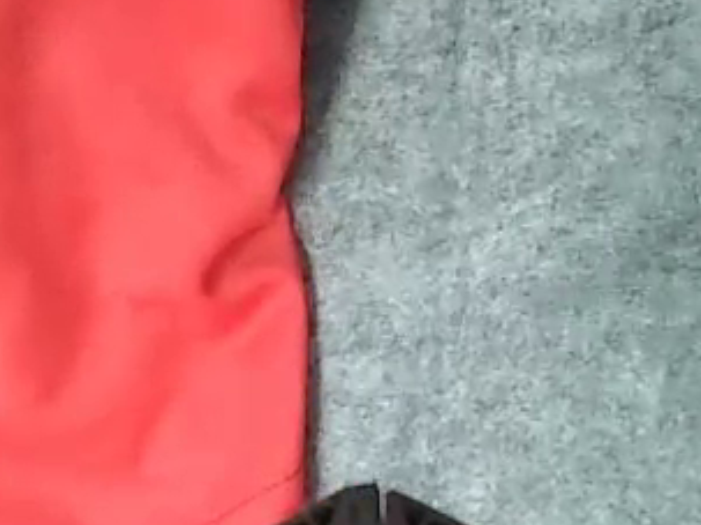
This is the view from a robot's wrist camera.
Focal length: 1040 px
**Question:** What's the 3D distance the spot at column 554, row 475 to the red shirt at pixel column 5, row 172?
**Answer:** 12.8cm

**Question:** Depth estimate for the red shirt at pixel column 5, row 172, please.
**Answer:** 21.0cm

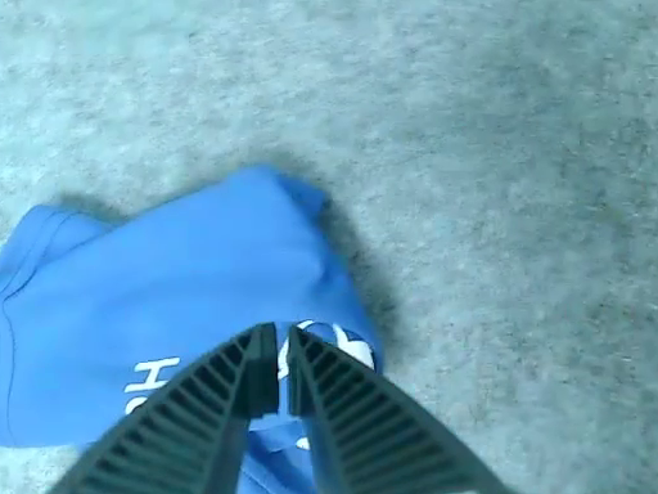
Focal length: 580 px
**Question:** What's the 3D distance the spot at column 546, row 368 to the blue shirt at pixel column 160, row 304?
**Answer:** 17.4cm

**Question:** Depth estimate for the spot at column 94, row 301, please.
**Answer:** 24.7cm

